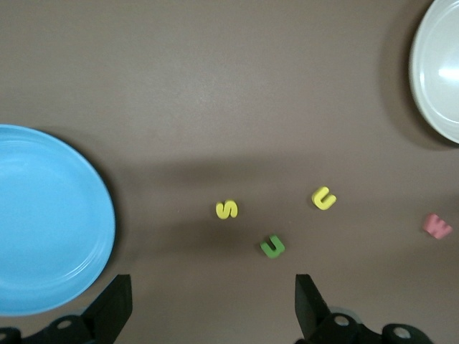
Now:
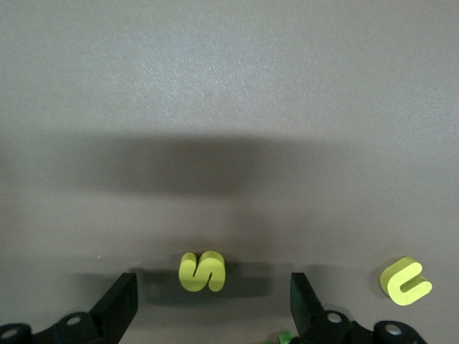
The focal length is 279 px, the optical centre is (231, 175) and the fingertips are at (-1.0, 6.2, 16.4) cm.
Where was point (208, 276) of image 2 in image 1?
[229, 210]
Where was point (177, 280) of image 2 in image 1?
[215, 216]
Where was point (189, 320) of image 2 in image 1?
[224, 235]
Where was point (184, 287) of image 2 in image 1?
[219, 217]
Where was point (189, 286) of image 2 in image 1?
[221, 216]
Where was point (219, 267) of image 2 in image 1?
[234, 205]
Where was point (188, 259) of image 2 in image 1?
[219, 204]
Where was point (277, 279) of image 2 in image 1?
[263, 208]
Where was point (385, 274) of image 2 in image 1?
[313, 196]
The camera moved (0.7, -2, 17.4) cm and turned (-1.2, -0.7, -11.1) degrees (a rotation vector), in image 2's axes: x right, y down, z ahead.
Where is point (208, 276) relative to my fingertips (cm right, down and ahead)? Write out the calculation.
In image 1: (229, 210)
Lens distortion: small
With the camera's turn undone = (229, 210) rotated by (1.2, 0.7, 11.1) degrees = (226, 203)
Parallax in y = 203 - 276 = -73 px
Pixels from centre = 203 - 175 = 28 px
Depth = (focal length · move down - pixels from centre · move ahead) / parallax = (279 · (-2) - 28 · 17.4) / (-73) = (-558 - 487.2) / (-73) = -1045.2 / (-73) = 14.3 cm
Right of the camera = (x - centre x) · depth / focal length = (208 - 231) · 14.3 / 279 = -1.2 cm
Down from the camera = (y - centre y) · depth / focal length = (276 - 175) · 14.3 / 279 = 5.2 cm
Offset = (right, down, depth) - fingertips = (-1.2, 5.2, 14.3) - (-1.0, 6.2, 16.4) = (-0.2, -1.0, -2.1) cm
Would the fingertips close on that exact spot? maybe
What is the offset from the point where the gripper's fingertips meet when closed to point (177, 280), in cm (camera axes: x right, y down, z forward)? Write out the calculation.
In image 1: (215, 216)
Lens distortion: small
With the camera's turn undone = (215, 216) rotated by (1.2, 0.7, 11.1) degrees = (211, 207)
Parallax in y = 207 - 280 = -73 px
Pixels from centre = 207 - 175 = 32 px
Depth = (focal length · move down - pixels from centre · move ahead) / parallax = (279 · (-2) - 32 · 17.4) / (-73) = (-558 - 556.8) / (-73) = -1114.8 / (-73) = 15.3 cm
Right of the camera = (x - centre x) · depth / focal length = (177 - 231) · 15.3 / 279 = -3.0 cm
Down from the camera = (y - centre y) · depth / focal length = (280 - 175) · 15.3 / 279 = 5.8 cm
Offset = (right, down, depth) - fingertips = (-3.0, 5.8, 15.3) - (-1.0, 6.2, 16.4) = (-2.0, -0.4, -1.1) cm
Would the fingertips close on that exact spot? yes
